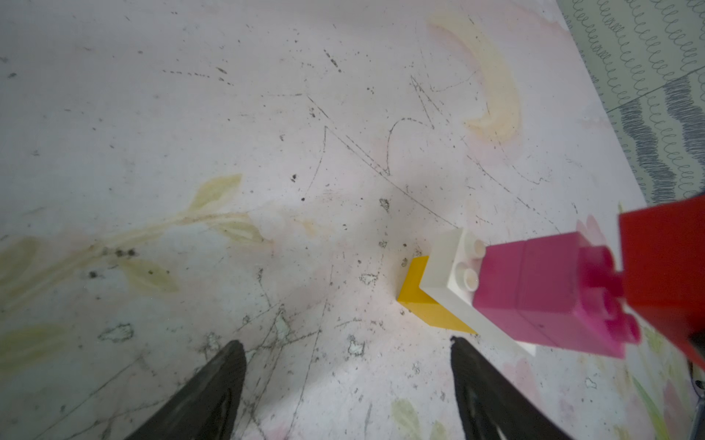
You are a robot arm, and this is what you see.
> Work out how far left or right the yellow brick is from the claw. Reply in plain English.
The lateral offset of the yellow brick from the gripper fingertips is 1.6 inches to the right.
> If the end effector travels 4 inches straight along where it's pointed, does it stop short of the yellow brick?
nope
